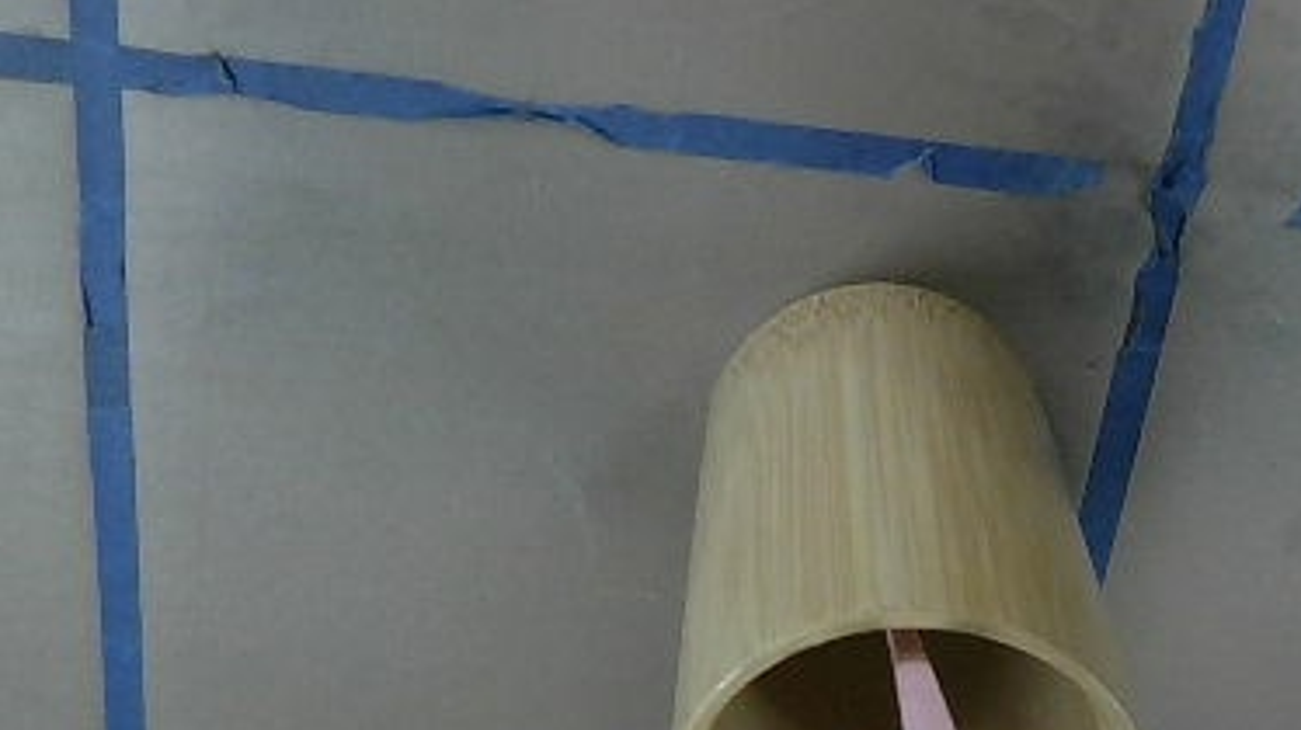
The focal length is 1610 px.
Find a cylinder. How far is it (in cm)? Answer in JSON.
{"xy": [881, 477], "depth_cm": 28.7}
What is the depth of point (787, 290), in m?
0.367
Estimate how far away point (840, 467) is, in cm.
29.3
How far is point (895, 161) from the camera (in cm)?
35.5
